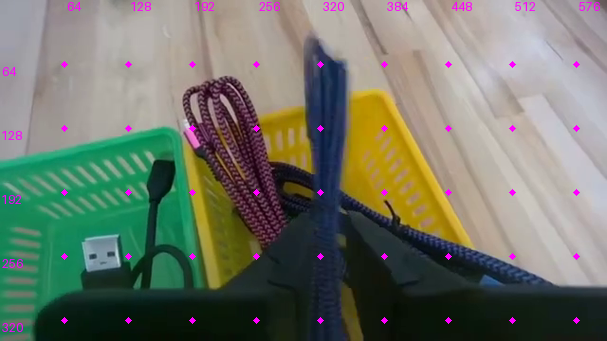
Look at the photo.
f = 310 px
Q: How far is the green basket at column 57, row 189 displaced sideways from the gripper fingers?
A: The lateral move that lines the hand up with the green basket at column 57, row 189 is 14.5 cm left.
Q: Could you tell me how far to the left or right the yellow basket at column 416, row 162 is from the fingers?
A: The arm's lateral step to align the jaws with the yellow basket at column 416, row 162 is 4.7 cm right.
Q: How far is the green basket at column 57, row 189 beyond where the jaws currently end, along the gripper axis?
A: Measured along the approach axis, the fingertips are short of the green basket at column 57, row 189 by 5.7 cm.
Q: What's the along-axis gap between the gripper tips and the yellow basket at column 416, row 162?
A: Ignoring sideways offset, the yellow basket at column 416, row 162 is ahead of the fingertips along the tool axis by 4.9 cm.
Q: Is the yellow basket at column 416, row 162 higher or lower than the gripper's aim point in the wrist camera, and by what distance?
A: Measured in the wrist cam image, the yellow basket at column 416, row 162's vertical distance from the end effector's aim line is 0.7 cm up.
